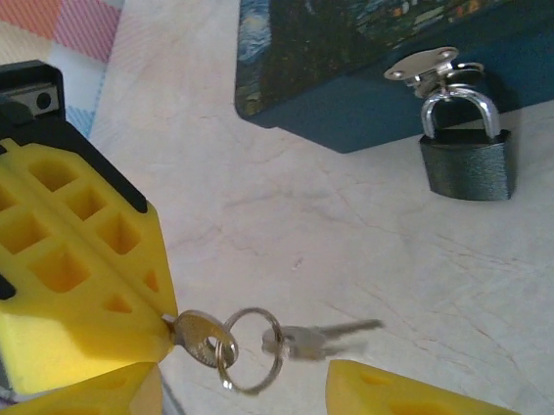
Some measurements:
> Looking at this image, is the blue tin located at (x=339, y=78) placed to the right or the left of the key located at (x=194, y=336)? Format: JSON
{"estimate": "right"}
> Moving forward 1 inch, would the gripper's fingertips stop short of the blue tin located at (x=339, y=78)? Format: JSON
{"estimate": true}
> For the key located at (x=194, y=336) to reach the blue tin located at (x=339, y=78), which depth direction relative to the camera is needed: farther or closer? Format: JSON
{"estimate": "farther"}
